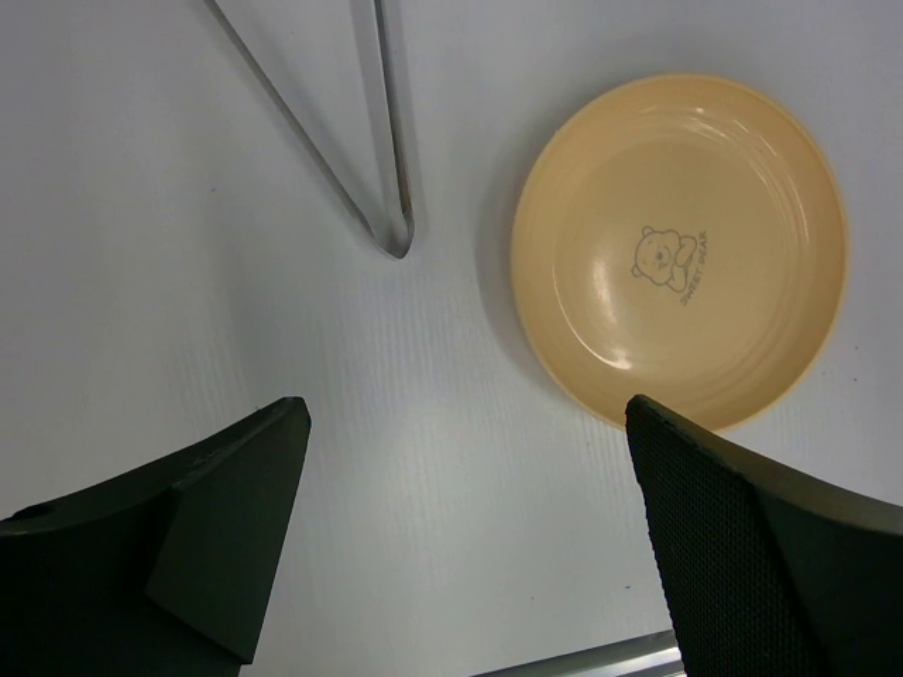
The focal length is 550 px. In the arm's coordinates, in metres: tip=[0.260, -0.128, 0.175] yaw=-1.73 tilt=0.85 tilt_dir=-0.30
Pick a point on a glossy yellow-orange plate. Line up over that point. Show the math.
Glossy yellow-orange plate: at (679, 246)
Spot straight below the gripper: (420, 363)
Gap right in the image ≈ 0.151 m
Gap up in the image ≈ 0.067 m
Image right, in the arm's axes = (cos(yaw), sin(yaw)) = (cos(-1.73), sin(-1.73)) = (-0.159, -0.987)
Image up, in the arm's axes = (-sin(yaw), cos(yaw)) = (0.987, -0.159)
Move = gap right × image right + gap up × image up = 0.151 × (-0.159, -0.987) + 0.067 × (0.987, -0.159) = (0.042, -0.160) m
Goal = tip + move = (0.260, -0.128) + (0.042, -0.160) = (0.302, -0.288) m
Distance to move = √(0.042² + (-0.160)²) = 0.165 m
Lined up before moving (within 0.02 m)? 0.165 ≥ 0.02, so no
